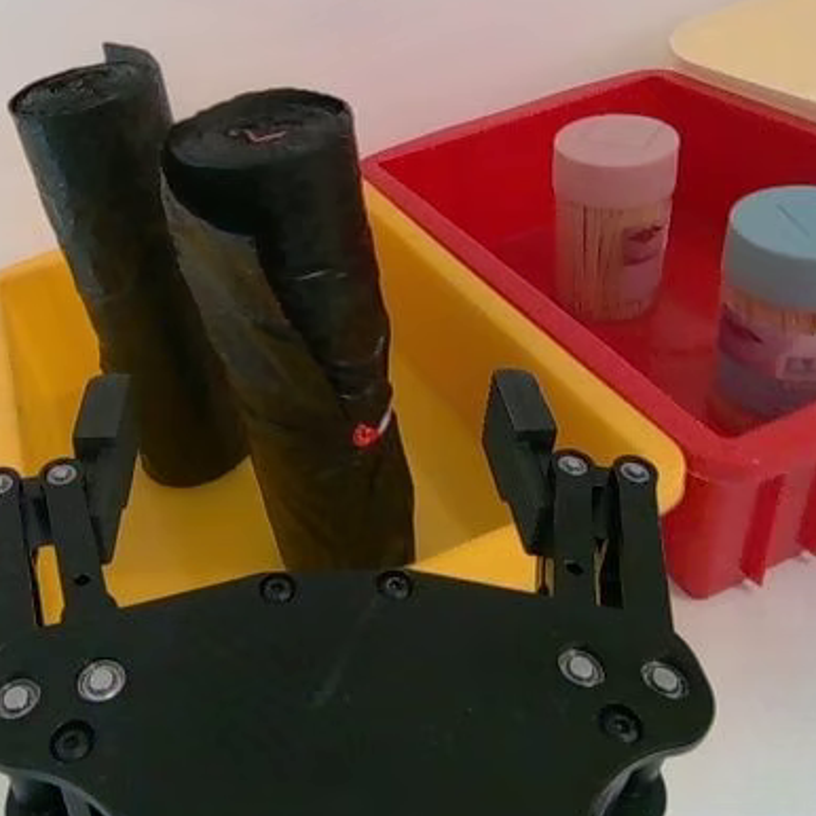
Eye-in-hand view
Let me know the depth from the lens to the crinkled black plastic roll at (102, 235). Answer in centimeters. About 27.7 centimeters.
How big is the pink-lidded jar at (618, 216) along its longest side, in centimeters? About 9.7 centimeters.
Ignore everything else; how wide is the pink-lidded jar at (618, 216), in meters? About 0.050 meters.
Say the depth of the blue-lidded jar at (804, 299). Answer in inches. About 11.2 inches.
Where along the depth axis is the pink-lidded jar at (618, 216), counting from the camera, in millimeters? About 371 millimeters.
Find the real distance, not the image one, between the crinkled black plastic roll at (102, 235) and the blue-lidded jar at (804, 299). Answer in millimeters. About 240 millimeters.
